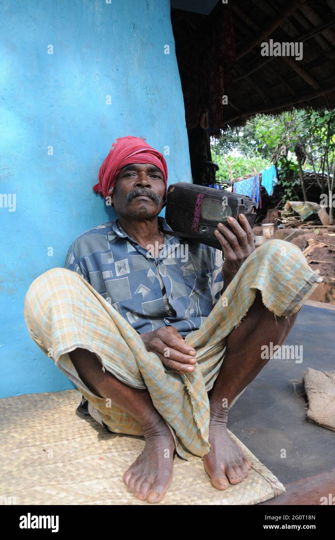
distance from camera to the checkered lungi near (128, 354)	1.2 m.
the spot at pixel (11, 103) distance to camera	1.5 m.
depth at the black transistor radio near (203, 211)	1.4 m.
